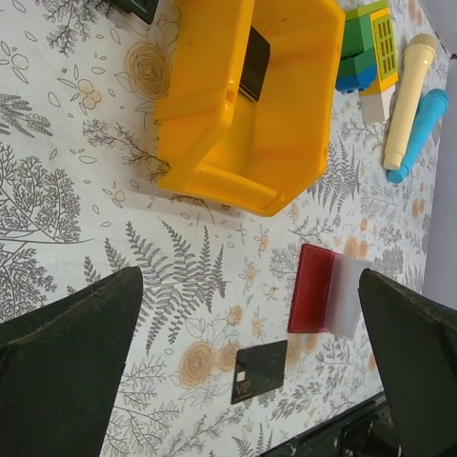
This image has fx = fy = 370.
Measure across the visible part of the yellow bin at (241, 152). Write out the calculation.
Real size: about 12.8 cm
Opposite edges: (170, 91), (330, 111)
Size in the image = sqrt((330 - 170)^2 + (111 - 91)^2) = 161 px
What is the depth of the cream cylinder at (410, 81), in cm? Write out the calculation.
Real size: about 23.3 cm
Opposite edges: (384, 167), (426, 34)
Size in the image = sqrt((426 - 384)^2 + (167 - 34)^2) = 139 px
Depth = focal length * real size / size in the image = 370 * 23.3 / 139 = 62.0 cm
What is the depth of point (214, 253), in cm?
32.8
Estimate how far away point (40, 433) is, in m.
0.080
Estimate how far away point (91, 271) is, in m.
0.244
